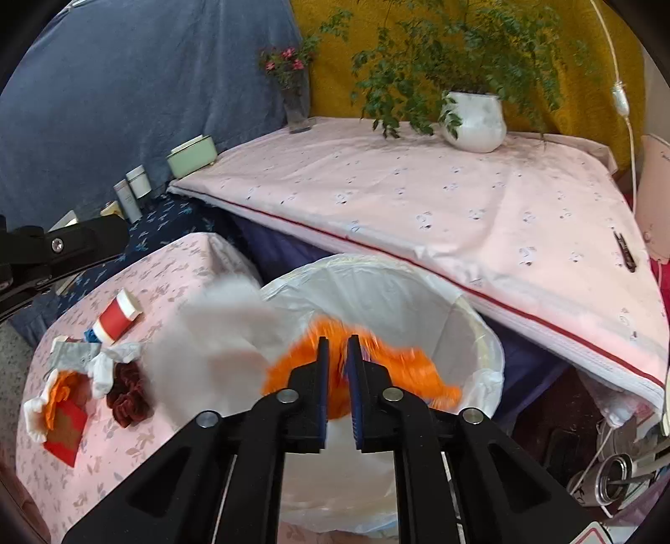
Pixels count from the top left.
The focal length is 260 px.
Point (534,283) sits 18 centimetres from the camera.
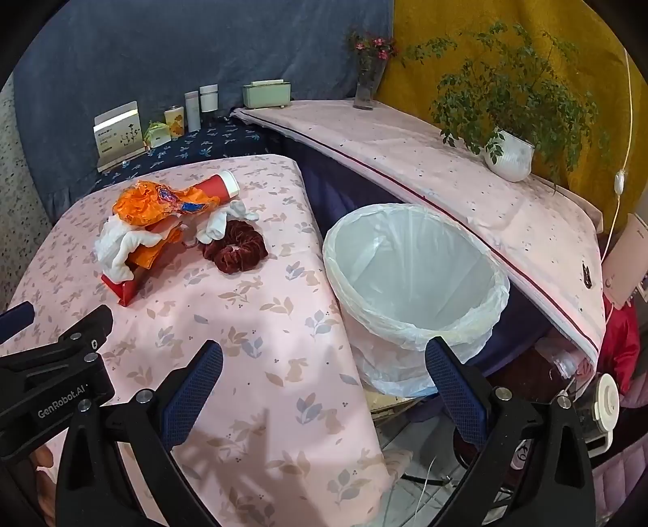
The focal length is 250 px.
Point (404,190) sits 42 centimetres from the camera.
